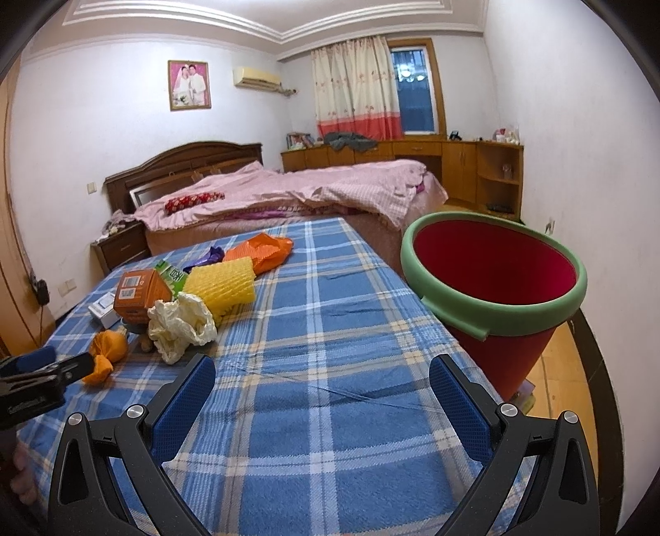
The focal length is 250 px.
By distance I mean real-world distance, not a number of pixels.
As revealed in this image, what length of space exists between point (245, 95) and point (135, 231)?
2.382m

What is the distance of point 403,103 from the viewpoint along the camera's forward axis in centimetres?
274.8

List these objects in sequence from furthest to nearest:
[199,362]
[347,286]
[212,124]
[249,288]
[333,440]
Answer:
1. [212,124]
2. [347,286]
3. [249,288]
4. [333,440]
5. [199,362]

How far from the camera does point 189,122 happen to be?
204.6 centimetres

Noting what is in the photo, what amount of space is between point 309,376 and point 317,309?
7.8cm

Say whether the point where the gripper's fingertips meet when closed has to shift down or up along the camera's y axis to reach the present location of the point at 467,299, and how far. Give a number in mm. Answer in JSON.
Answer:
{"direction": "up", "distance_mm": 21}

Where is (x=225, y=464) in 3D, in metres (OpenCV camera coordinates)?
(-0.055, 0.101, 0.107)

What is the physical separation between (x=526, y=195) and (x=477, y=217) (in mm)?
2034

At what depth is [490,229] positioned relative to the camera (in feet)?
1.108

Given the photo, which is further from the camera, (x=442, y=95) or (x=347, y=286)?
(x=442, y=95)

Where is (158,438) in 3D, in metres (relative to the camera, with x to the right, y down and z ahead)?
(-0.051, 0.048, 0.055)

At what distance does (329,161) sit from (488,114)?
228.2cm

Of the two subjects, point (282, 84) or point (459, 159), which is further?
point (282, 84)

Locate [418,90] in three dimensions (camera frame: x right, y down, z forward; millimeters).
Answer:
(1277, -2603, 2555)

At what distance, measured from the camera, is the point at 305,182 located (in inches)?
63.85

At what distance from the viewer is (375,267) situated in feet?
0.958

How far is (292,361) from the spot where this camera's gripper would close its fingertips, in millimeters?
59

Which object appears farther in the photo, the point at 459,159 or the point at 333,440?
the point at 459,159

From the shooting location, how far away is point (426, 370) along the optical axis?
0.151 metres

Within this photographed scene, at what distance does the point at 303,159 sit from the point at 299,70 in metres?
1.618

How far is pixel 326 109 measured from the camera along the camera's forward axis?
311.8cm

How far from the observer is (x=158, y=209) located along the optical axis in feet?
5.474

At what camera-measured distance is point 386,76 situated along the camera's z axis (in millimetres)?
2503

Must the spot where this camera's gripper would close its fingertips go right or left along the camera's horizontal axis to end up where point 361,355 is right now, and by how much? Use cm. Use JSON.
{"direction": "right", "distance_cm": 2.5}

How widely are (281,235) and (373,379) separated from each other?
354 mm

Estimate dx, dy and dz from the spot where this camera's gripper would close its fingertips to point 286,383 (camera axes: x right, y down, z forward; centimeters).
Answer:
(-2.6, 3.1, 3.1)

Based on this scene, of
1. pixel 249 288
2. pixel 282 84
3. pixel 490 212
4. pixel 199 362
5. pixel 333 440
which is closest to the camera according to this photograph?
pixel 199 362
